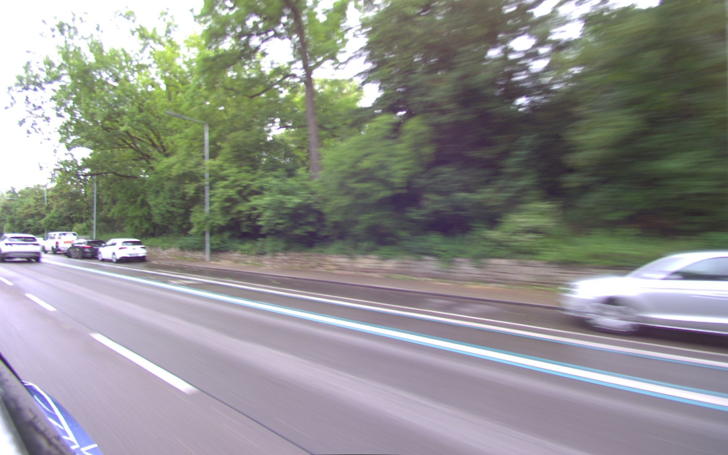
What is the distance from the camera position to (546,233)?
1093 centimetres

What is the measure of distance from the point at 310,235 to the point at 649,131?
44.6 ft

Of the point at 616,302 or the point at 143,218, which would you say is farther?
the point at 143,218

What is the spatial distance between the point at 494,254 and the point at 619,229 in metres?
3.89

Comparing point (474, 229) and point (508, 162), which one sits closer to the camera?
point (508, 162)

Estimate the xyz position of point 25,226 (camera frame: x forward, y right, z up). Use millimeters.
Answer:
(60691, -53411, -65)

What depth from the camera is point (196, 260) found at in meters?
24.1

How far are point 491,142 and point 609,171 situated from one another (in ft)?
13.2

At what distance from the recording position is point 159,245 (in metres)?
28.5

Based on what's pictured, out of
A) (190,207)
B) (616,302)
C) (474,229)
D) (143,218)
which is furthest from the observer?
(143,218)

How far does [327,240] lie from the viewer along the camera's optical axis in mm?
19664

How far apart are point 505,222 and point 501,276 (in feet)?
6.16

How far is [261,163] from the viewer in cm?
2388

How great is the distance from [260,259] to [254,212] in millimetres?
2544

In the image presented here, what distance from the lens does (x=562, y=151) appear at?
1296 cm

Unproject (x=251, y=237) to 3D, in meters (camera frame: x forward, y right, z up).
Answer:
(23.33, -6.55, -0.69)

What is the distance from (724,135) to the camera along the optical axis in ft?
28.5

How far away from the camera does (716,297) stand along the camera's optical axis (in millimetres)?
5464

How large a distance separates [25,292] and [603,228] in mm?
16969

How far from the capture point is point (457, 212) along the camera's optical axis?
12969mm

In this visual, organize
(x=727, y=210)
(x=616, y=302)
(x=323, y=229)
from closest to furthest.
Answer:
1. (x=616, y=302)
2. (x=727, y=210)
3. (x=323, y=229)

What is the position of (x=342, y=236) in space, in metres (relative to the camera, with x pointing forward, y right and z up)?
(19.21, -0.81, -0.50)
